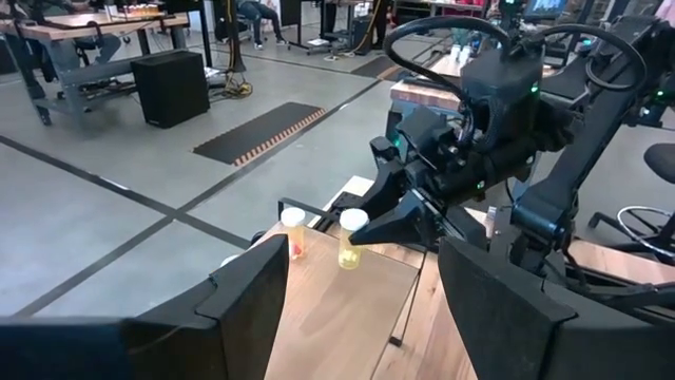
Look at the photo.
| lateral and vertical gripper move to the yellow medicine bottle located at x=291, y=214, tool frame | left: 2.6 in, down: 3.9 in |
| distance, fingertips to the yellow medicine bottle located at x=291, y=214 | 11.1 in |
